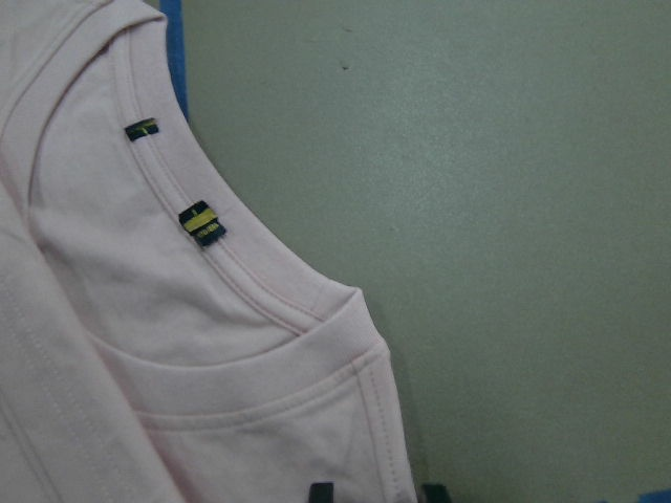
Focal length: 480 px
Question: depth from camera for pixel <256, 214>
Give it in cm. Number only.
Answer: 18.8

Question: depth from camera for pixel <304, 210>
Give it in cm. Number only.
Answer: 18.9

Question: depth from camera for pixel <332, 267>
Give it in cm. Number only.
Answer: 18.0

